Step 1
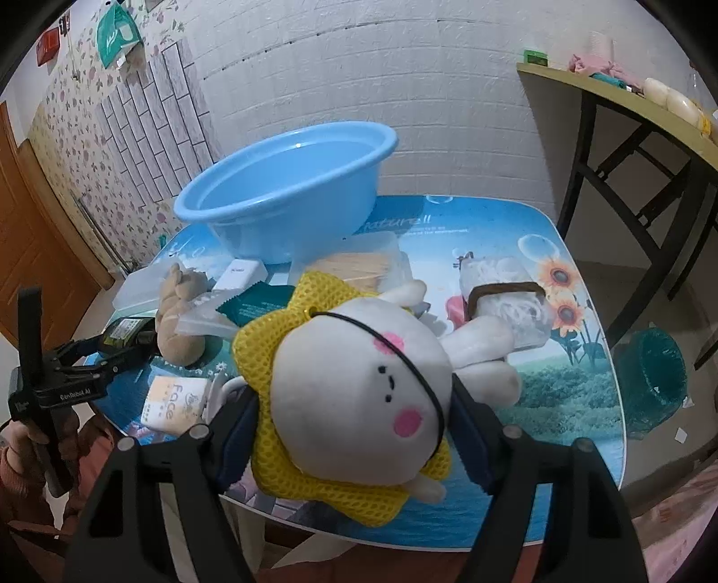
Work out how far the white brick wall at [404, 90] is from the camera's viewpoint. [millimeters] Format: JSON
{"result_mm": 540}
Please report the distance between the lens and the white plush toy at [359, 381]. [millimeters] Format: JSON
{"result_mm": 81}
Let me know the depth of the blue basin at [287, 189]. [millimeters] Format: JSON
{"result_mm": 180}
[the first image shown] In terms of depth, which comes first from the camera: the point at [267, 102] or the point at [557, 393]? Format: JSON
{"result": "point at [557, 393]"}
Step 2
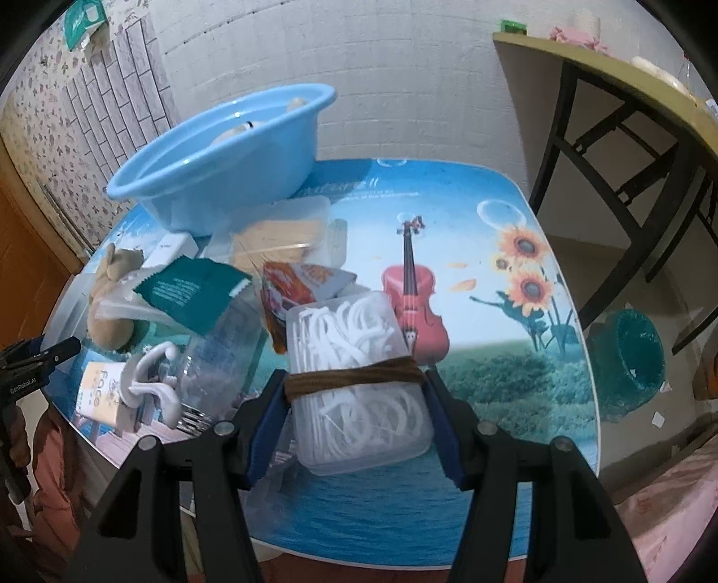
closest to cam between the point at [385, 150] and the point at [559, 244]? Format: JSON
{"result": "point at [385, 150]"}
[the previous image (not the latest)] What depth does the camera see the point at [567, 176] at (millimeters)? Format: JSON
{"result_mm": 585}
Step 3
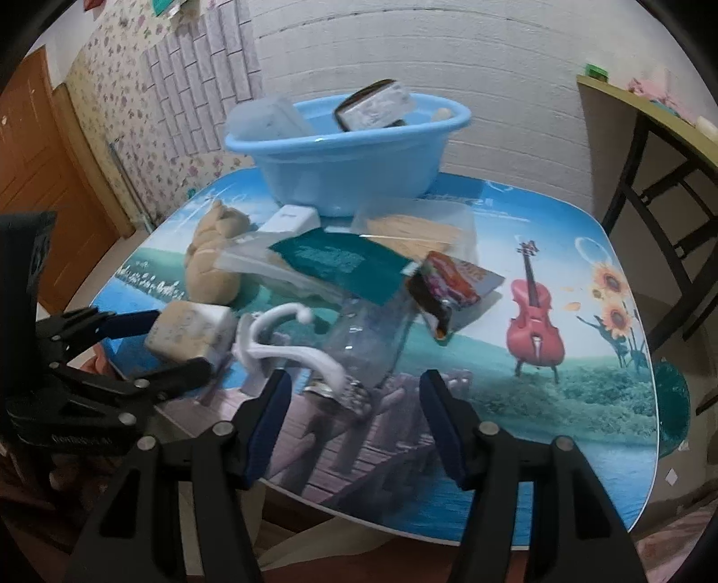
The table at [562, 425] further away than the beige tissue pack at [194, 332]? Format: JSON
{"result": false}
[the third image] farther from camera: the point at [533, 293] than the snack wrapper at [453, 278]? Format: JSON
{"result": true}
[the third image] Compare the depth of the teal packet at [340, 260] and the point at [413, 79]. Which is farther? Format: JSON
{"result": "point at [413, 79]"}
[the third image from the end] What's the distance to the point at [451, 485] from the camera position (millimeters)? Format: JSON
{"result_mm": 124}
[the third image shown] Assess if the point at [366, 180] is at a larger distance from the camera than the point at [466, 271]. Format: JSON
{"result": true}
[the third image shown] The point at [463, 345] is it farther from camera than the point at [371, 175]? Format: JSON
{"result": false}
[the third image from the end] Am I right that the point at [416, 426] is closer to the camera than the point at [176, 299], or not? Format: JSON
{"result": true}
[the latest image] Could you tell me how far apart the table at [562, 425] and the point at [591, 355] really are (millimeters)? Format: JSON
{"result_mm": 61}
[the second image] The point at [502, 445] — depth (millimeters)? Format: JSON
{"result_mm": 64}
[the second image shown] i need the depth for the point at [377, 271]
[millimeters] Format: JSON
{"result_mm": 189}
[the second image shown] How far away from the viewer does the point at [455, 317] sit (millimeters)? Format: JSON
{"result_mm": 162}
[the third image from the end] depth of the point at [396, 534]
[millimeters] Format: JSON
{"result_mm": 109}
